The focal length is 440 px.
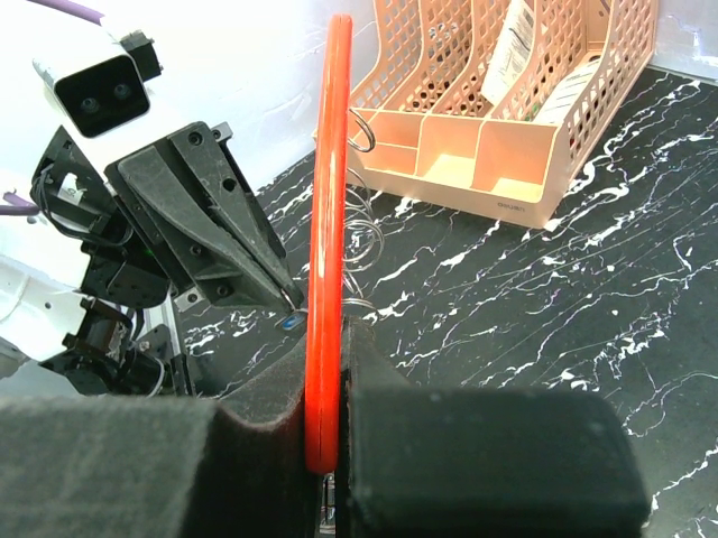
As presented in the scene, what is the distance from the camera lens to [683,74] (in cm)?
52.8

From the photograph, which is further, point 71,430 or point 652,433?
point 652,433

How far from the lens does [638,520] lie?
33mm

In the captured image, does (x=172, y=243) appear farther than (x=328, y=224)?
Yes

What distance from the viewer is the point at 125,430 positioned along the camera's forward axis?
1.32 inches

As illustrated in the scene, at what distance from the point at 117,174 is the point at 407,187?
39.3 cm

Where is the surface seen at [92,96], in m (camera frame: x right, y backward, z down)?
(-0.138, -0.226, -0.091)

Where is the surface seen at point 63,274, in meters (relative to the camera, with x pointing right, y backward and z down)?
(-0.238, -0.351, 0.001)

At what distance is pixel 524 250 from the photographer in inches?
18.39

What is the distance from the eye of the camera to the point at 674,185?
1.444 ft

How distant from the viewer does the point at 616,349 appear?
37.0cm

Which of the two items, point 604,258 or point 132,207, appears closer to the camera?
point 132,207

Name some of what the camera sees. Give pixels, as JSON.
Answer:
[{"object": "key", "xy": [292, 323]}]

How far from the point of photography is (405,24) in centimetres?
66.2

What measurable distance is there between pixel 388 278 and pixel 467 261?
0.093 meters

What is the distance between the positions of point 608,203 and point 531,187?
85 mm

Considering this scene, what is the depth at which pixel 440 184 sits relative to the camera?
52.2cm

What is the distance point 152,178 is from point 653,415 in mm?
382
